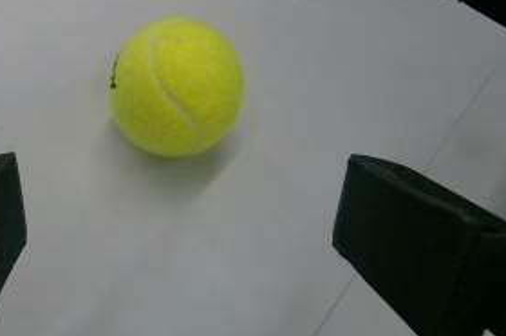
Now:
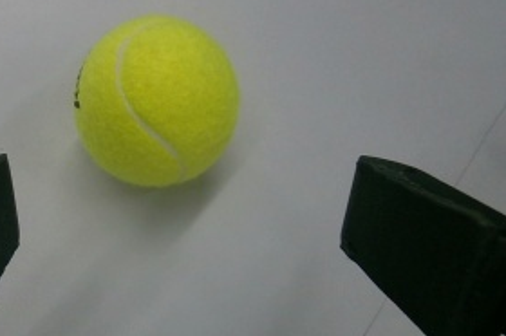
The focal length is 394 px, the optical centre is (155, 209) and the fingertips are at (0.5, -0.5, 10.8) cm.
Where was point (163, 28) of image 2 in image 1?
[185, 24]
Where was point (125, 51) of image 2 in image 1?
[155, 41]
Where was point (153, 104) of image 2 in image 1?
[177, 81]
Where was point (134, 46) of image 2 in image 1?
[162, 37]
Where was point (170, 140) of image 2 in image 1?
[190, 111]
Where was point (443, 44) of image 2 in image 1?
[416, 54]
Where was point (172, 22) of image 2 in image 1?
[191, 21]
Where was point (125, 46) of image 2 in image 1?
[155, 37]
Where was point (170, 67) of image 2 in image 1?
[191, 53]
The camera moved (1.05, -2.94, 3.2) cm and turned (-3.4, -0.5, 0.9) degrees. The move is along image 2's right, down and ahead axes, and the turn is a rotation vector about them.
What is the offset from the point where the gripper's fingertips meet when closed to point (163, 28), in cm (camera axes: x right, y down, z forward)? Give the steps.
Same point in image 1: (185, 24)
Lens distortion: small
With the camera's turn undone = (185, 24) rotated by (3.4, 0.5, -0.9) degrees = (186, -6)
Parallax in y = -6 - 28 = -34 px
Pixels from centre = -6 - 209 = -215 px
Depth = (focal length · move down - pixels from centre · move ahead) / parallax = (394 · (-2.94) - (-215) · 3.2) / (-34) = (-1158.36 - (-688)) / (-34) = -470.36 / (-34) = 13.8 cm
Right of the camera = (x - centre x) · depth / focal length = (163 - 155) · 13.8 / 394 = 0.3 cm
Down from the camera = (y - centre y) · depth / focal length = (28 - 209) · 13.8 / 394 = -6.3 cm
From the fingertips = (right, down, depth) - fingertips = (0.3, -6.3, 13.8) - (0.5, -0.5, 10.8) = (-0.2, -5.8, 3.0) cm
Is that point where the fingertips would close? no
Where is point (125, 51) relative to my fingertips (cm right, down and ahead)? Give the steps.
Same point in image 1: (155, 41)
Lens distortion: small
With the camera's turn undone = (155, 41) rotated by (3.4, 0.5, -0.9) degrees = (156, 13)
Parallax in y = 13 - 51 = -38 px
Pixels from centre = 13 - 209 = -196 px
Depth = (focal length · move down - pixels from centre · move ahead) / parallax = (394 · (-2.94) - (-196) · 3.2) / (-38) = (-1158.36 - (-627.2)) / (-38) = -531.16 / (-38) = 14.0 cm
Right of the camera = (x - centre x) · depth / focal length = (125 - 155) · 14.0 / 394 = -1.1 cm
Down from the camera = (y - centre y) · depth / focal length = (51 - 209) · 14.0 / 394 = -5.6 cm
From the fingertips = (right, down, depth) - fingertips = (-1.1, -5.6, 14.0) - (0.5, -0.5, 10.8) = (-1.6, -5.1, 3.2) cm
Is that point where the fingertips would close? no
